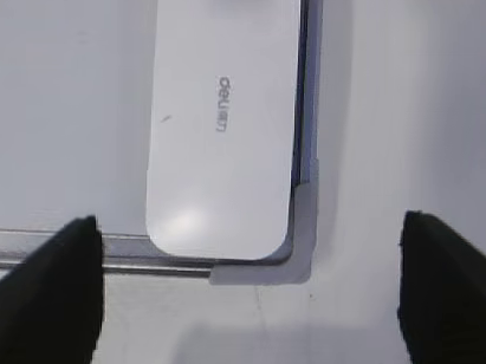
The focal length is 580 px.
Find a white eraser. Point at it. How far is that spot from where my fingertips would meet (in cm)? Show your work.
Where the fingertips would meet: pixel (250, 251), depth: about 12.1 cm
White eraser: pixel (227, 33), depth: about 24.8 cm
Ahead = object depth - fingertip depth = 24.8 - 12.1 = 12.7 cm
Right of the fingertips: about -1.1 cm
Down from the fingertips: about -6.7 cm
Total distance = sqrt(ahead^2 + right^2 + down^2) = sqrt(12.7^2 + (-1.1)^2 + (-6.7)^2) = 14.4 cm
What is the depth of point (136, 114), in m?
0.28
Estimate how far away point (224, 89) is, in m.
0.25
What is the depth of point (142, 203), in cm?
27.7
